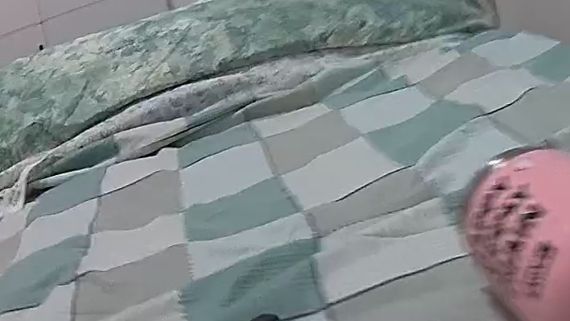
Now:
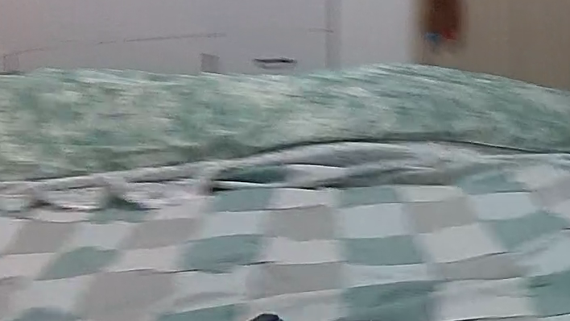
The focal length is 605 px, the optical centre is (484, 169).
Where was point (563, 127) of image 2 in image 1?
[437, 6]
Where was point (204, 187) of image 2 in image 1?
[26, 192]
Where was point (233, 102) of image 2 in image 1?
[41, 80]
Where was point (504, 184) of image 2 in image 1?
[384, 84]
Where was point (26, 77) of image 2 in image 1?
out of view
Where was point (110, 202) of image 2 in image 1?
out of view
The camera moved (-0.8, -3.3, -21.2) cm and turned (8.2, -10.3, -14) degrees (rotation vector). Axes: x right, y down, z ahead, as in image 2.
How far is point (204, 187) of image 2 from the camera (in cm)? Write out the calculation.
In image 1: (26, 192)
Lens distortion: too large to triangulate
Depth by eye ≈ 90.1 cm
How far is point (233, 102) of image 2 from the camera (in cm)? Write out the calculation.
In image 1: (41, 80)
Lens distortion: too large to triangulate
Depth by eye ≈ 103.8 cm
